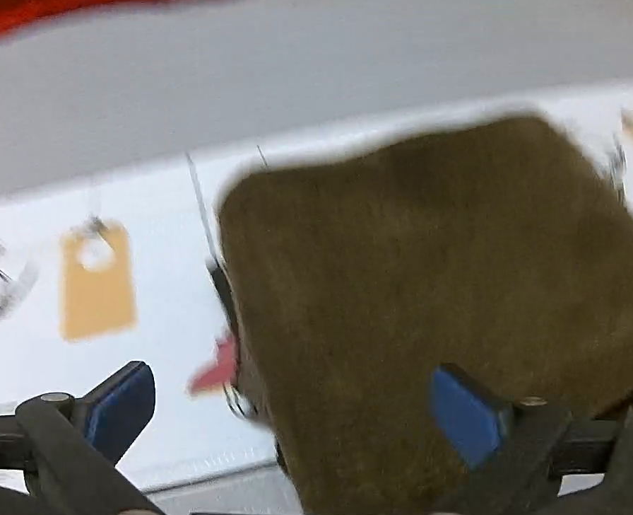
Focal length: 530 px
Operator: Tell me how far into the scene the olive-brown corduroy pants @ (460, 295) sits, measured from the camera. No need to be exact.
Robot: 33 centimetres
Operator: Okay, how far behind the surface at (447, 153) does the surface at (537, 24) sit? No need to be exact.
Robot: 37 centimetres
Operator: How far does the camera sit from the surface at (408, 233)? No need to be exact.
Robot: 36 centimetres
